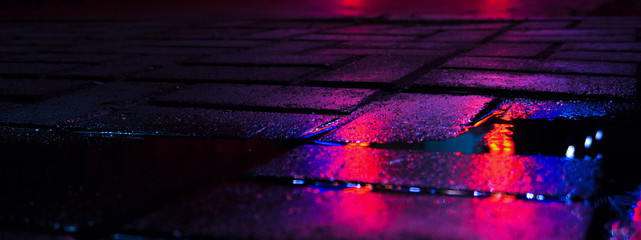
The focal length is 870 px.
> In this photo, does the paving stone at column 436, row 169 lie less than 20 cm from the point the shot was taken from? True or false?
False
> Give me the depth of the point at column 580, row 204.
Roughly 43.9 cm
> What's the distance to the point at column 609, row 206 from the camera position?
Roughly 43.9 cm
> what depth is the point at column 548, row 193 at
Roughly 45.4 cm
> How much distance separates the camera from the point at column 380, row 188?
Roughly 46.8 cm
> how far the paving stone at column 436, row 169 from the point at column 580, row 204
Roughly 8.7 cm
